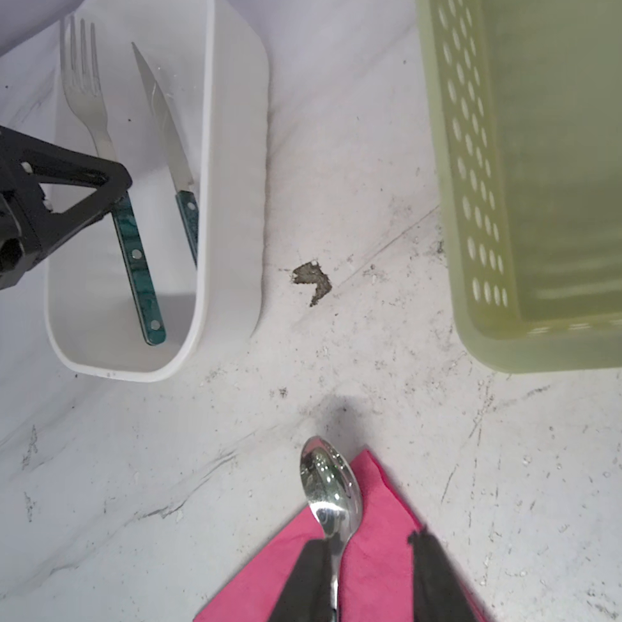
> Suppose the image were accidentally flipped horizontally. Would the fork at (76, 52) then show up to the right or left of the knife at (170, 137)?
right
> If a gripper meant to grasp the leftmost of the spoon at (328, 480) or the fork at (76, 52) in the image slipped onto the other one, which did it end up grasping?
the spoon
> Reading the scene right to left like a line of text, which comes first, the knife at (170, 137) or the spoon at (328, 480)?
the spoon
